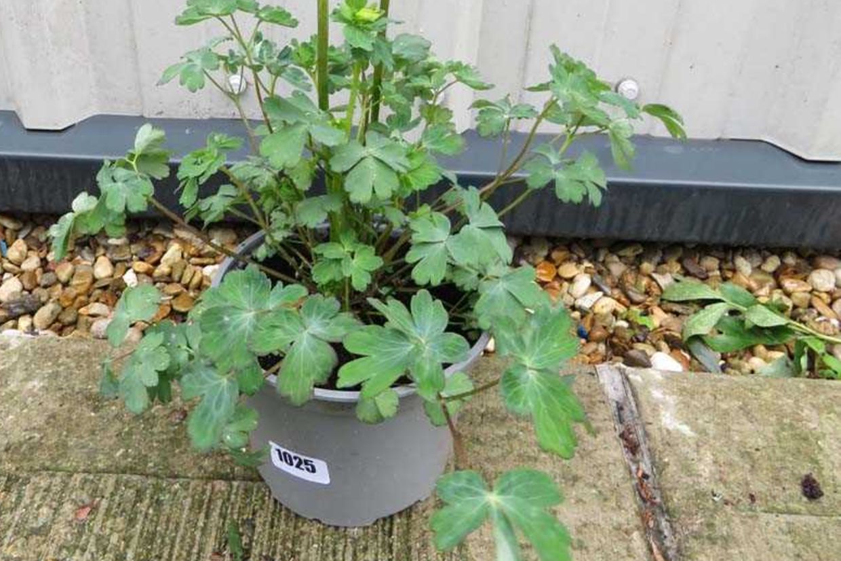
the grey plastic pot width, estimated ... 21 cm
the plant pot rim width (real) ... 21 cm
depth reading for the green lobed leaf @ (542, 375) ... 73 cm
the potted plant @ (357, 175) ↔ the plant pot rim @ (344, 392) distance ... 19 cm
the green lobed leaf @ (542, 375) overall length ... 10 cm
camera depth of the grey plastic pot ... 90 cm
